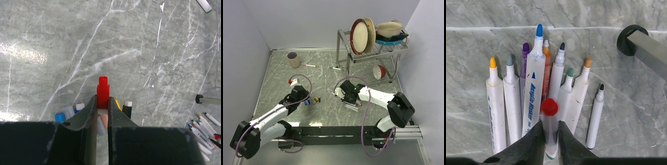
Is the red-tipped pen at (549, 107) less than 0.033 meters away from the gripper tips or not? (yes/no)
no
